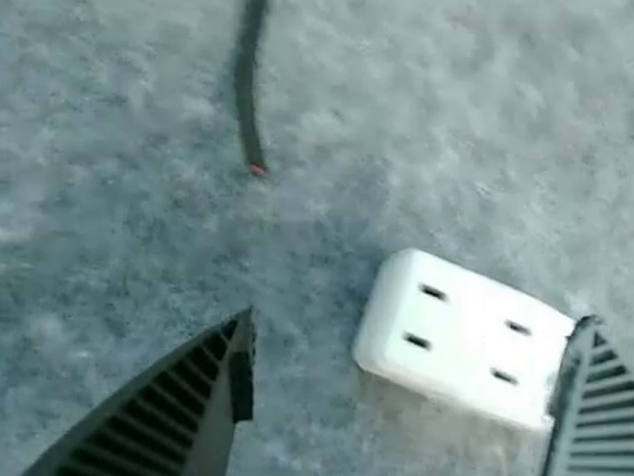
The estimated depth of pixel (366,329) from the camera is 196 mm.
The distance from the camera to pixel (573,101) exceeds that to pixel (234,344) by 83 mm.
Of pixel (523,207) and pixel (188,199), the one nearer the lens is pixel (523,207).
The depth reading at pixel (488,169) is 208 mm.
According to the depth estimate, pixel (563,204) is 197 mm from the camera.
